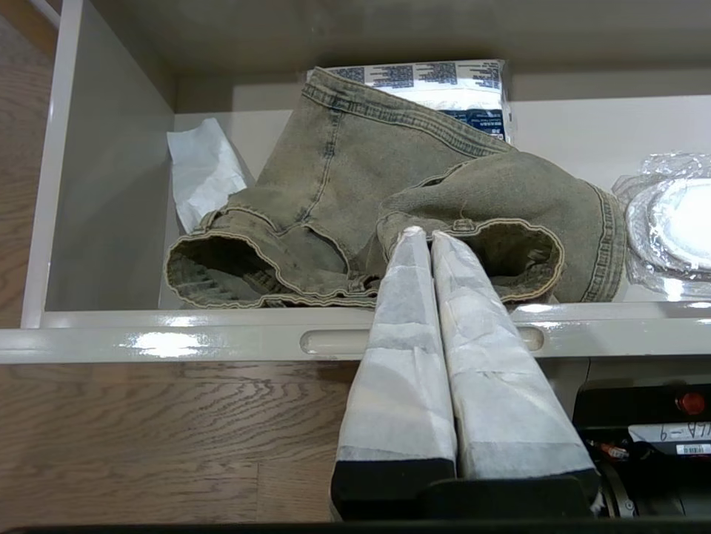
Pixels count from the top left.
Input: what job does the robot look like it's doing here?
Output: It seems to be putting the denim garment into the drawer or taking it out.
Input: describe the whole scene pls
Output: A gripper with two long fingers wrapped in whitish material reaches over the front edge of an open, light-coloured drawer. Inside are a faded olive denim garment, a crumpled white item, a white and blue package and something round and white in clear plastic. The floor is wood-look, and some black equipment with a red button sits at the lower right.
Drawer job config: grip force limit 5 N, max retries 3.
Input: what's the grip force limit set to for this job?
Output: The grip force limit is 5 N.
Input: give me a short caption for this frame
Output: Gripper over clothing in open drawer
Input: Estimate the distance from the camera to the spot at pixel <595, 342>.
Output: 27.0 centimetres.
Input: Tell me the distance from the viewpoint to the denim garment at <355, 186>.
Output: 44.6 centimetres.
